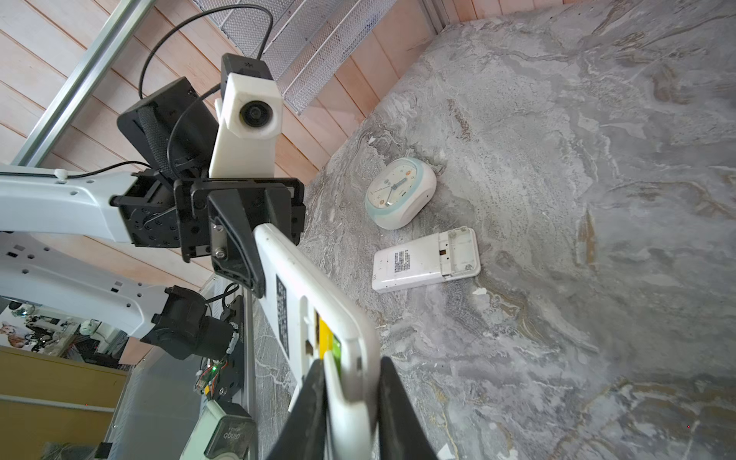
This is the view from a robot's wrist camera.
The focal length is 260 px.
(1) Measure how far the small clock is from the gripper's fingertips.
Solution: 28 cm
